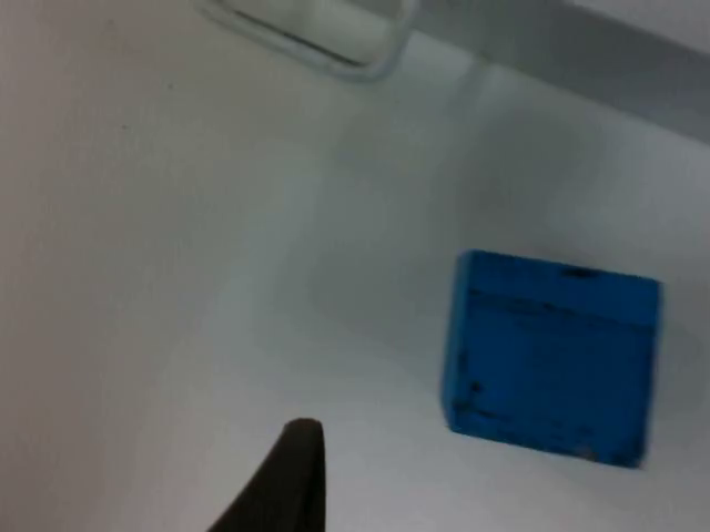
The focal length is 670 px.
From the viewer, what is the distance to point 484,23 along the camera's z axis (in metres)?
0.229

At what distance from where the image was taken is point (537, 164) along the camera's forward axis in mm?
225

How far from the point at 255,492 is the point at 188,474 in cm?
15.4

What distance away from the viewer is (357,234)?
230 mm

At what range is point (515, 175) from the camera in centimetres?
22.5

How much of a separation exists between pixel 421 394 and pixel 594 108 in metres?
0.110

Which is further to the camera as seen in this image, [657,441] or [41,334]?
[41,334]

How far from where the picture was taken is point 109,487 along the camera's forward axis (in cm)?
23.7

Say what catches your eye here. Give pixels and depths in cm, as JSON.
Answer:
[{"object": "blue block", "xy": [549, 355], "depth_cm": 17.0}]

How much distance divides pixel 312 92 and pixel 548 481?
0.499 feet

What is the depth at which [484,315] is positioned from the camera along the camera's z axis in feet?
0.568

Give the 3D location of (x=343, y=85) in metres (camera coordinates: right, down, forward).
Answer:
(-0.004, -0.069, 0.233)

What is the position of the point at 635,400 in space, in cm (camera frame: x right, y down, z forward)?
(6.9, 2.8, 16.8)

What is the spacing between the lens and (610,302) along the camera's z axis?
0.554 feet

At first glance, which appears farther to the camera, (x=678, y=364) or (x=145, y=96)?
(x=145, y=96)

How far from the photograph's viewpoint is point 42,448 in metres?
0.240

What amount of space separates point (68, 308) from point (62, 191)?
42 mm
